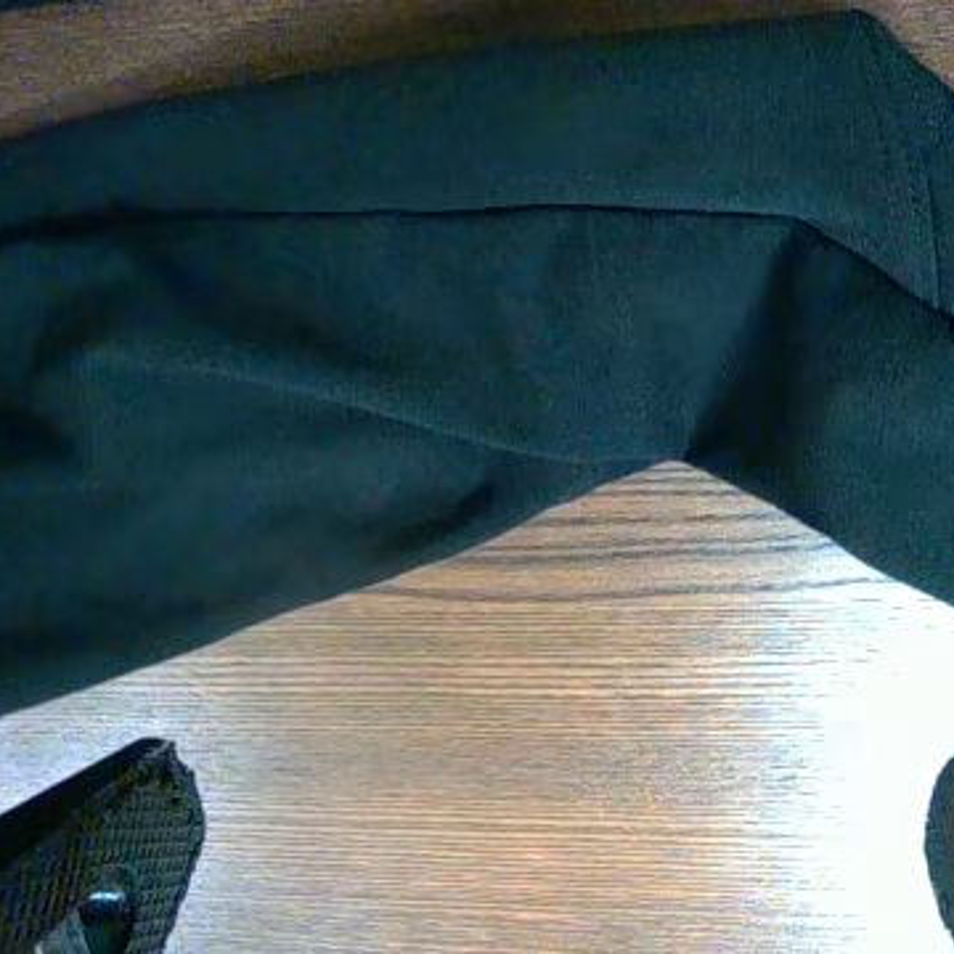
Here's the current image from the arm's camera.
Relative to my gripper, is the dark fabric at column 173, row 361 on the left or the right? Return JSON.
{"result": "left"}
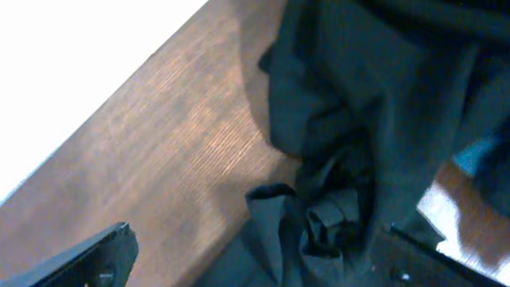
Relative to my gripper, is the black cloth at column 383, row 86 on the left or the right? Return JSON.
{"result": "right"}
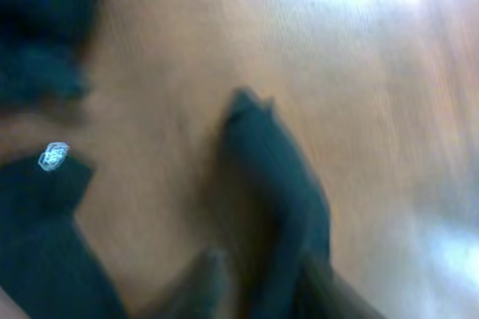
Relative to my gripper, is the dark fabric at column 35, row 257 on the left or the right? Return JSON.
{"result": "left"}
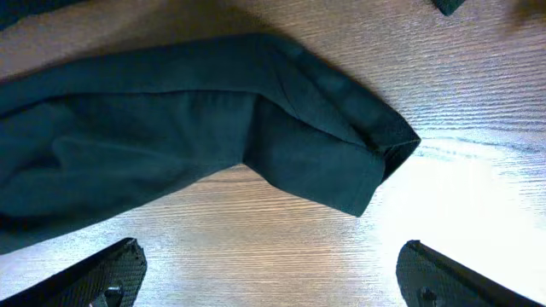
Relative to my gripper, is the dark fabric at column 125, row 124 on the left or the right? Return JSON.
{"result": "left"}
